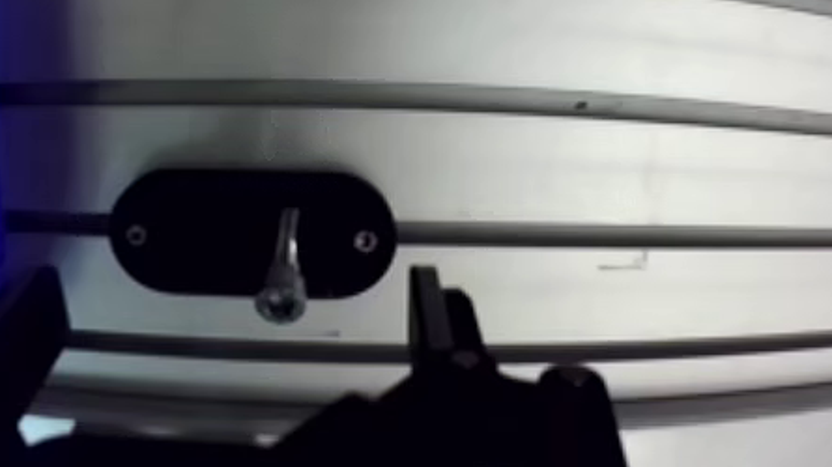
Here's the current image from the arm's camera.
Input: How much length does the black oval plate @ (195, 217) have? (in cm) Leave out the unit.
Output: 10.3
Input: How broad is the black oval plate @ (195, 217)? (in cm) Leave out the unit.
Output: 4.4
